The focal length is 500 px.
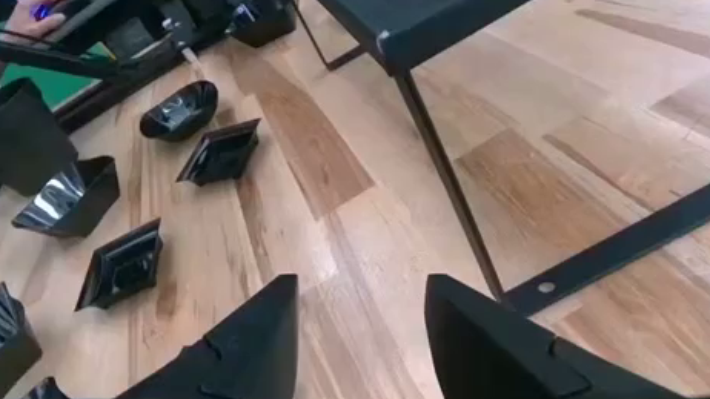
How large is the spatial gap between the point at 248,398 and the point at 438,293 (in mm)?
46

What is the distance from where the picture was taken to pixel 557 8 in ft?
1.184

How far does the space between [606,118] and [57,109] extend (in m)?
0.736

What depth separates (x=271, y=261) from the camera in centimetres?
29.8

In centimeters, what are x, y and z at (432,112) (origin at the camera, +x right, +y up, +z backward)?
(5.1, 5.7, -33.5)

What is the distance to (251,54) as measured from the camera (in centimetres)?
56.4

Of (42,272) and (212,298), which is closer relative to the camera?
(212,298)

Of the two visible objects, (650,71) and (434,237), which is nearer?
(434,237)

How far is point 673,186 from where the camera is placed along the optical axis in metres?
0.224

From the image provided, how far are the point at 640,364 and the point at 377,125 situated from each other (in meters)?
0.223

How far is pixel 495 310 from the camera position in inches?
3.37

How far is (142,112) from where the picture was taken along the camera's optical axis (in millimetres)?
589

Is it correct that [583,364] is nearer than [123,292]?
Yes

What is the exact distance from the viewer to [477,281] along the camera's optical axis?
0.759ft

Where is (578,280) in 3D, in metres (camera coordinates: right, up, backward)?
(0.092, -0.033, -0.211)

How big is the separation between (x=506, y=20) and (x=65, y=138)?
0.499 meters

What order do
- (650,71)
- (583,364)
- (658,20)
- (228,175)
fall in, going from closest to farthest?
(583,364) < (650,71) < (658,20) < (228,175)

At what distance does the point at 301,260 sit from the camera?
0.288 m

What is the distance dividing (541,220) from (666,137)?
7.1 centimetres

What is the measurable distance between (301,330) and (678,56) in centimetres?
24.9

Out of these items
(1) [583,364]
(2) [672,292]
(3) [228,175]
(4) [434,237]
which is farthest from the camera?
(3) [228,175]

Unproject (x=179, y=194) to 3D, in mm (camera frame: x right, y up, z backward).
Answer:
(-147, 4, -404)

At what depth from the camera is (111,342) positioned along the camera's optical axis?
30.6 cm
